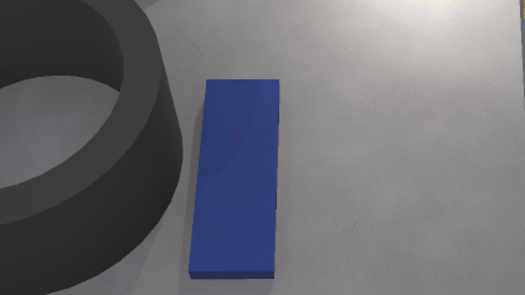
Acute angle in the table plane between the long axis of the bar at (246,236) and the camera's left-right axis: 88°
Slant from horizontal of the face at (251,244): 0°
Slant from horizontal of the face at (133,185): 90°
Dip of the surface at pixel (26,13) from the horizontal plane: 90°
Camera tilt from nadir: 32°
